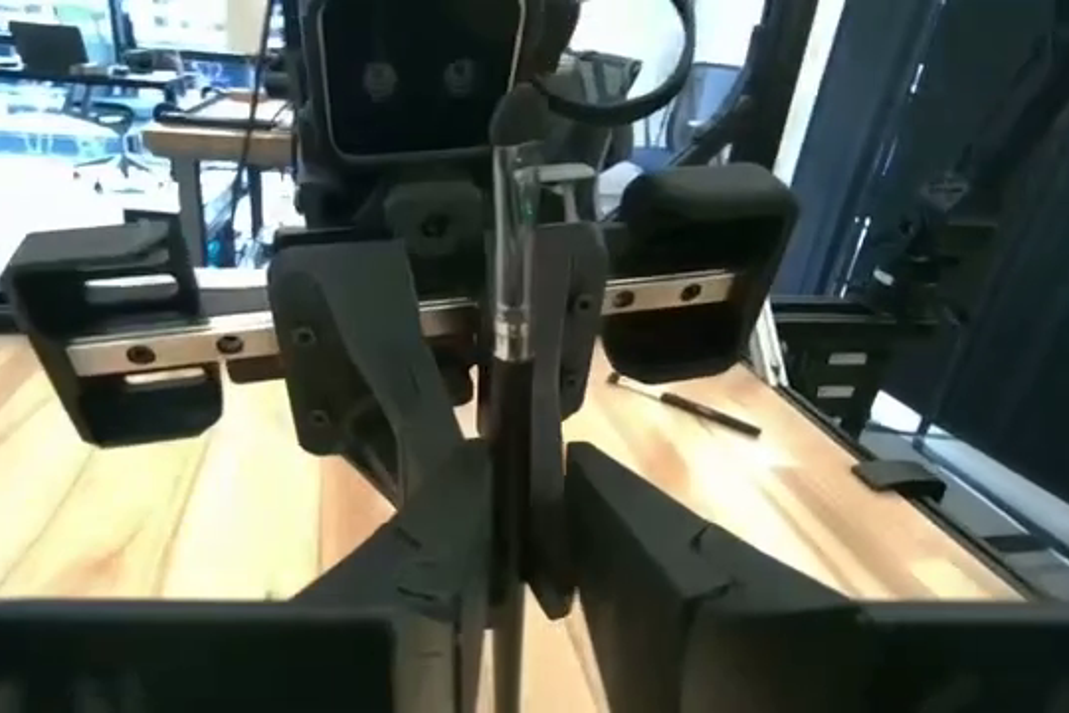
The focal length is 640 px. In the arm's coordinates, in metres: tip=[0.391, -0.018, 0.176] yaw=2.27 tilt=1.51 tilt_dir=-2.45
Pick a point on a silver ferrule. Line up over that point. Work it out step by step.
Silver ferrule: pixel (515, 159)
Spot straight below the gripper: (532, 474)
Error right in the image ≈ -0.004 m
Error up in the image ≈ 0.009 m
Image right, in the arm's axes = (cos(yaw), sin(yaw)) = (cos(2.27), sin(2.27)) = (-0.644, 0.765)
Image up, in the arm's axes = (-sin(yaw), cos(yaw)) = (-0.765, -0.644)
Move = error right * image right + error up * image up = -0.004 * (-0.644, 0.765) + 0.009 * (-0.765, -0.644) = (-0.004, -0.009) m
New position = tip + move = (0.391, -0.018) + (-0.004, -0.009) = (0.387, -0.027) m
Distance to move = sqrt((-0.004)^2 + (-0.009)^2) = 0.010 m
Already lined up (within 0.02 m)? 0.010 < 0.02, so yes
